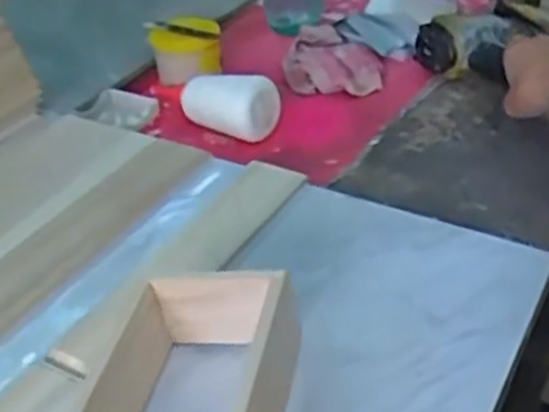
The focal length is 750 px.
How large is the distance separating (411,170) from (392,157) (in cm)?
3.0

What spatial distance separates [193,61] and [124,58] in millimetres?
312

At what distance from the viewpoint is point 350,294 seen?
54.9 centimetres

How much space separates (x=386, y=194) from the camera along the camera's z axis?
679 millimetres

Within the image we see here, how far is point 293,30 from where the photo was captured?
101.1 cm

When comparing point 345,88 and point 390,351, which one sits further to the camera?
point 345,88

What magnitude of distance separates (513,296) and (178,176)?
0.315 meters

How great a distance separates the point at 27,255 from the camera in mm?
601

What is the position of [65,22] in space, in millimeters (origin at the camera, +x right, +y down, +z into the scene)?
(-307, -269, 1106)

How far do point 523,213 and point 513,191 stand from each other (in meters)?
0.032

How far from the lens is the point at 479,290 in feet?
1.799

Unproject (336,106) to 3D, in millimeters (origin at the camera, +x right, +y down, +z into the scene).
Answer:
(68, -109, 826)

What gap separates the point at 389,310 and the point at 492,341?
73 mm

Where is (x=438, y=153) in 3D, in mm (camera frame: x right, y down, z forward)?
(160, -51, 736)

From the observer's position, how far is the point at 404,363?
501mm

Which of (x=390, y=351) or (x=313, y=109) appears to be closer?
(x=390, y=351)

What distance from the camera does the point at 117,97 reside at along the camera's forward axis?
0.841 metres

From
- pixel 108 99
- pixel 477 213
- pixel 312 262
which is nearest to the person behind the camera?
pixel 312 262

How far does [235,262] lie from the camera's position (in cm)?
58.9

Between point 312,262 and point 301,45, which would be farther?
point 301,45

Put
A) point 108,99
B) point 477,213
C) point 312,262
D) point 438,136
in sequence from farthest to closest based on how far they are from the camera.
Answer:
1. point 108,99
2. point 438,136
3. point 477,213
4. point 312,262

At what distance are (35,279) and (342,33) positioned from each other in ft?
1.755

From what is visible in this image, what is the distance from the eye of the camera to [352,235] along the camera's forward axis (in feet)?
2.018
